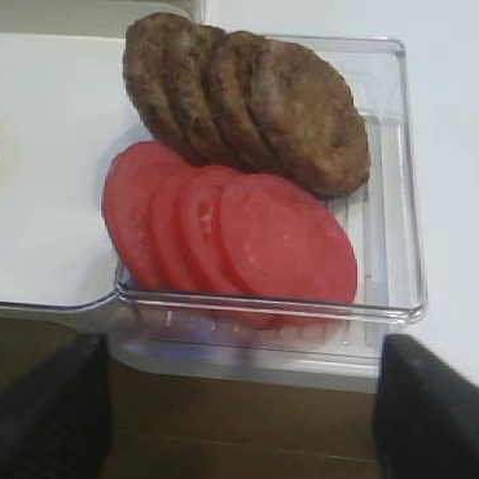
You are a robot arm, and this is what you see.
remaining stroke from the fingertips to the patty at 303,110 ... 24 centimetres.
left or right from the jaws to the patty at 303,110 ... Right.
